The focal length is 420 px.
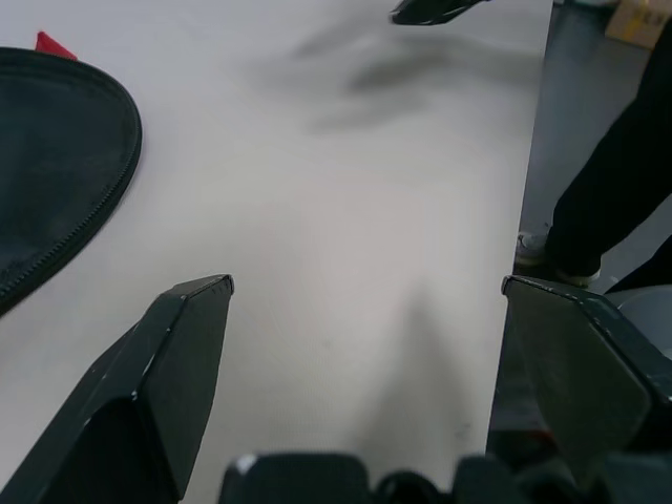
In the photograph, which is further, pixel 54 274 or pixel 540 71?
pixel 540 71

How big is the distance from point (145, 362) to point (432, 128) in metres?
0.210

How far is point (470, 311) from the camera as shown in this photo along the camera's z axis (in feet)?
0.510

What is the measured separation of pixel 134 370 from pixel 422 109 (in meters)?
0.226

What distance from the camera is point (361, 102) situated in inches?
9.65

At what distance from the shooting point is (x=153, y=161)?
19.6 cm

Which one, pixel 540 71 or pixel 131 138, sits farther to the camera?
pixel 540 71

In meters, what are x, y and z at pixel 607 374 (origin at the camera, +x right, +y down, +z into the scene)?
(0.043, 0.019, 0.065)

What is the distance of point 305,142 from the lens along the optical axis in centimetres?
21.5

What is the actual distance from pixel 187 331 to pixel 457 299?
11.3cm

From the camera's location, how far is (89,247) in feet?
0.524

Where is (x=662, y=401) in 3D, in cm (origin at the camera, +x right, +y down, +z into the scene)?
(4.6, 2.1, 5.7)

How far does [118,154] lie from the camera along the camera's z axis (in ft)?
0.608

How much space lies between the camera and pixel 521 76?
0.934ft

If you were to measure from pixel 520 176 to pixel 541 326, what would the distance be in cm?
14.8

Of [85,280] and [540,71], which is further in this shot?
[540,71]

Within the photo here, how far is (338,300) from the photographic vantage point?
154mm

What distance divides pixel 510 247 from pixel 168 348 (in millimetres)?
154

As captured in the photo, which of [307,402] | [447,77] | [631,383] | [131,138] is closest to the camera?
[631,383]

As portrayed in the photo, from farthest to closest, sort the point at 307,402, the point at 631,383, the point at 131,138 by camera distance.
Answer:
the point at 131,138, the point at 307,402, the point at 631,383

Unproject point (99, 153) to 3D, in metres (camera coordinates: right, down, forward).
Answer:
(-0.107, -0.045, 0.185)

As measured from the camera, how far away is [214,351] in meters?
0.088

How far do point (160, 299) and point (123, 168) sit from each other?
12.6 cm
